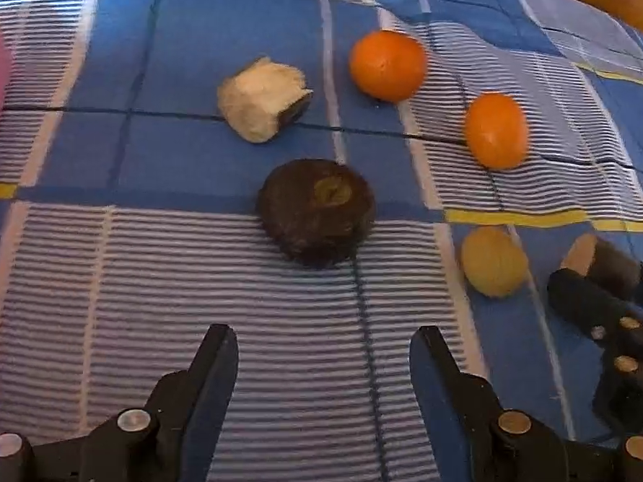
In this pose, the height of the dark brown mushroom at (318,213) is 21 millimeters.
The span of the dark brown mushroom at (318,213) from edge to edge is 40 millimeters.
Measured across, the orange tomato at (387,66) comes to 38 millimeters.
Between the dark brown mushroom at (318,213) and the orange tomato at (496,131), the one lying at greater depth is the orange tomato.
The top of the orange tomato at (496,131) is 29 millimeters above the table.
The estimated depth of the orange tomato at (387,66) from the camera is 203 millimeters.
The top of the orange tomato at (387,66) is 32 millimeters above the table.
